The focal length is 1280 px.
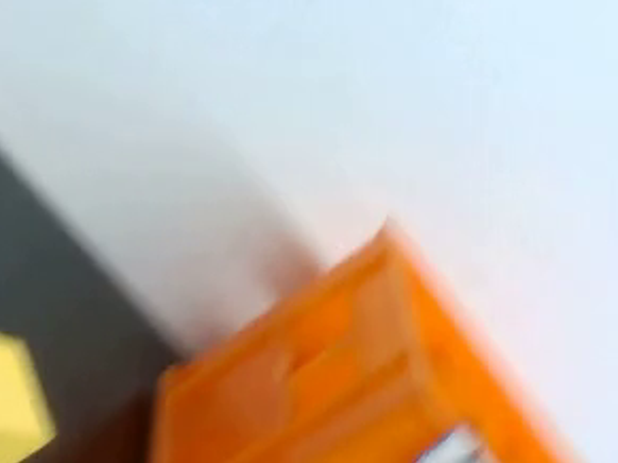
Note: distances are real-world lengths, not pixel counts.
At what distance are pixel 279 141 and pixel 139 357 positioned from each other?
118 mm

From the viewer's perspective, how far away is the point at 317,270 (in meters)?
0.62

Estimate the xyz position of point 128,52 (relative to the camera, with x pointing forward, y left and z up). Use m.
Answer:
(0.562, 0.080, 0.080)

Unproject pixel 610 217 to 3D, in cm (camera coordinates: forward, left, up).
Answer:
(62.2, -14.3, 0.7)

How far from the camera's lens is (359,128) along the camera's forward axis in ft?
1.93

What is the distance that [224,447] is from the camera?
499 mm

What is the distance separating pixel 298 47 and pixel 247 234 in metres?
0.10

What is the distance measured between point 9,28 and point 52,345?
143 millimetres

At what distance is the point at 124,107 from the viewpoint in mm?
574

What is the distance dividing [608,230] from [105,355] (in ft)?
0.81

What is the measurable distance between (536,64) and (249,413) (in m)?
0.21

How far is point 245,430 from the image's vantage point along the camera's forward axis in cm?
49.9

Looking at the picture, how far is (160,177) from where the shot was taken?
59.1cm

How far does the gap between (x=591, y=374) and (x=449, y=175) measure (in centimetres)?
13.8

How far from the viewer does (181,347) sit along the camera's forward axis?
2.066ft

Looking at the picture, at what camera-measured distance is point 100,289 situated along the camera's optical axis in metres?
0.59

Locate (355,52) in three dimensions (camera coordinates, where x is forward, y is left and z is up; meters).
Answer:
(0.572, -0.021, 0.080)

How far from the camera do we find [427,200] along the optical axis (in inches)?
23.98
